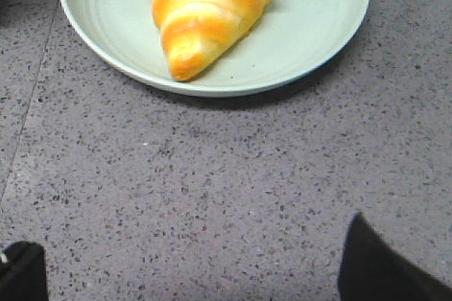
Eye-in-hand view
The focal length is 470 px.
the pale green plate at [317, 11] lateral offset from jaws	3.3 inches to the right
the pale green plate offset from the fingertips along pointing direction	8.8 inches
